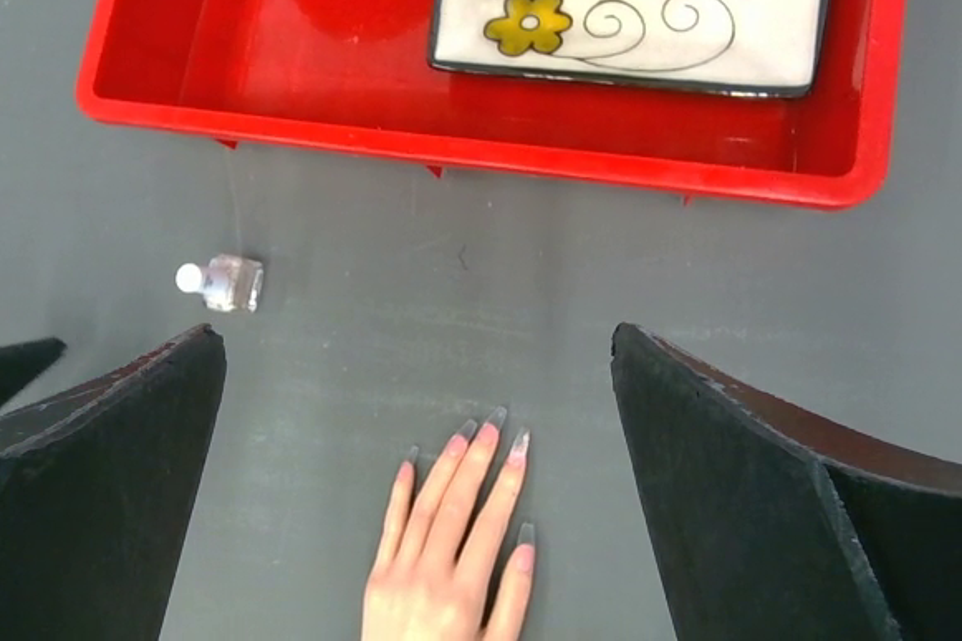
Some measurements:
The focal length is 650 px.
Q: To drag the patterned plate seen at (719, 10) toward the middle of the image, which side of it do you hold, left or right?
A: Left.
Q: Would it be wrong to say the white cap seen at (189, 275) is in the right half of the picture?
A: Yes.
Q: If the image centre were the origin and the x-axis pointed right, would the patterned plate seen at (719, 10)'s x value be positive or negative?
A: Positive.
